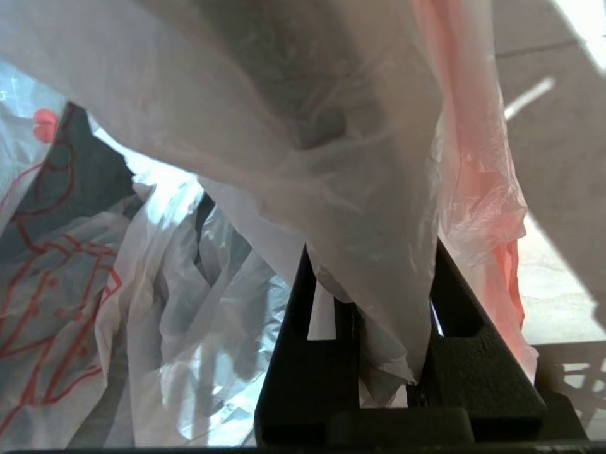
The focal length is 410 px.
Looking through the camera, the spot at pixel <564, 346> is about 49.4 cm away.
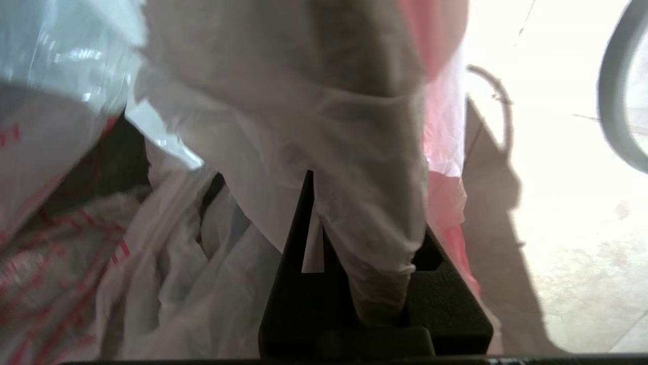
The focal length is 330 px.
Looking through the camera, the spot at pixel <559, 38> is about 28.9 cm away.
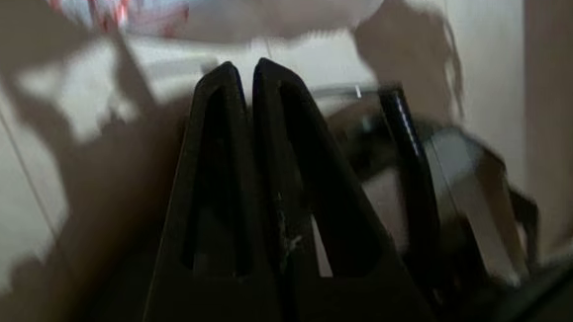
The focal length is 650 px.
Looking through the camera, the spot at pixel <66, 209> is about 63.4 cm away.
